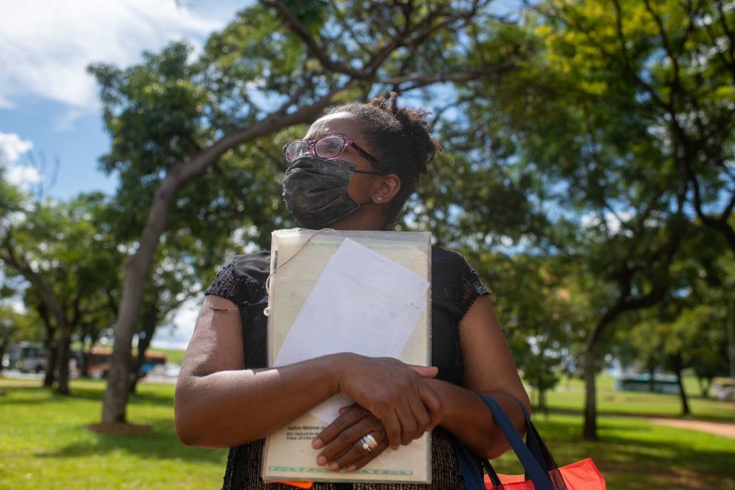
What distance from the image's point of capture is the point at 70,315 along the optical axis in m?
29.5

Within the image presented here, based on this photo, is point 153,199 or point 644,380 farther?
point 644,380

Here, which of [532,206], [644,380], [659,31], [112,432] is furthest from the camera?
[644,380]

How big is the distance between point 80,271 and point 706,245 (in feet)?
65.5

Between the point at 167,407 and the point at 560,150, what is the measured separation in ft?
51.8

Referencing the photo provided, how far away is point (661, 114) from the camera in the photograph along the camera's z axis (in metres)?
10.9

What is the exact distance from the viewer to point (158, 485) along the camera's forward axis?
7504mm

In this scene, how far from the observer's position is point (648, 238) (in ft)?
48.4

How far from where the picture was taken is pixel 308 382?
1276mm

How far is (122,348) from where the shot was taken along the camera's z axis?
1166 cm

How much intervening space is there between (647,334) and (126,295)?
36.3 m

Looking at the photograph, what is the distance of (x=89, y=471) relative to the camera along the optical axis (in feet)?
25.9

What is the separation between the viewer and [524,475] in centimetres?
158

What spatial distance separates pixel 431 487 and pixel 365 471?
9.8 inches

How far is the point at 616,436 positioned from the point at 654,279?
712 centimetres

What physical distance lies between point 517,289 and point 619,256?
9.93 ft

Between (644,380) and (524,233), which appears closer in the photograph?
(524,233)

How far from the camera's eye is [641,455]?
14.4 m

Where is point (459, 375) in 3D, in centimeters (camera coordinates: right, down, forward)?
(24, 34, 159)

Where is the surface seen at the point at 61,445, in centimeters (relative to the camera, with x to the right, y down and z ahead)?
(-495, 324, 997)

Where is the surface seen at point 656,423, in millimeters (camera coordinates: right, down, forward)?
(12393, 7666, 26422)

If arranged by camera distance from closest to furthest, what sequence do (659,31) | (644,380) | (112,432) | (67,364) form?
(659,31) < (112,432) < (67,364) < (644,380)
